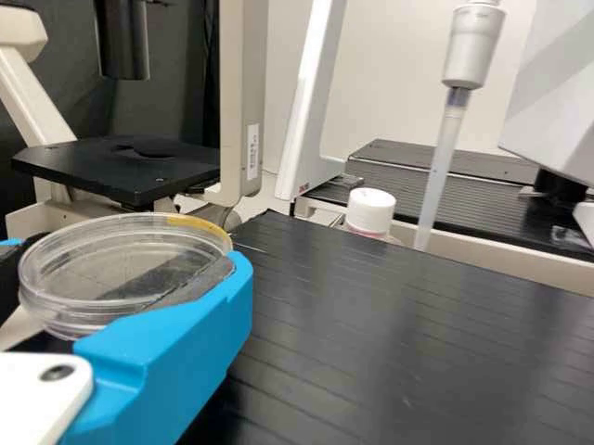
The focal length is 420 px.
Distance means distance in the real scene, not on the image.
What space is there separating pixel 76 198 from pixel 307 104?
28.3 centimetres

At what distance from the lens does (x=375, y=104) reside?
1.138 m

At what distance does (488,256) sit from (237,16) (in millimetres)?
295

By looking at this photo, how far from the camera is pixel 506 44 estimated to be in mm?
976

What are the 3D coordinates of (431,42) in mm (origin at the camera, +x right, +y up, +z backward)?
(333, 446, -1043)

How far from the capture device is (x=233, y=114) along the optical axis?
370 millimetres

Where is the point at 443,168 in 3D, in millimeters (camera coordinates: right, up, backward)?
(126, 46, -361)

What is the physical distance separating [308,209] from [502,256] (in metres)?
0.191

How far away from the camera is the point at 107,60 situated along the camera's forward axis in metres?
0.411

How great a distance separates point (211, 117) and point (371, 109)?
51.7cm

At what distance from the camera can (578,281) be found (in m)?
0.342

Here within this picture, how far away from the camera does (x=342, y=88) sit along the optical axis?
3.815 feet

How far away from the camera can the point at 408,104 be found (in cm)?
110.3

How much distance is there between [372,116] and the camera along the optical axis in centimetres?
115.1

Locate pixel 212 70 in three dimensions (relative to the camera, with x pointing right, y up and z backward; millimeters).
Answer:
(-263, 470, -1306)

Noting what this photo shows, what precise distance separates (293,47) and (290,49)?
1.3 centimetres

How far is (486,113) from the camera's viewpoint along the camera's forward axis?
1.029 metres

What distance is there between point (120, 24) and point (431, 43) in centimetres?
85.6
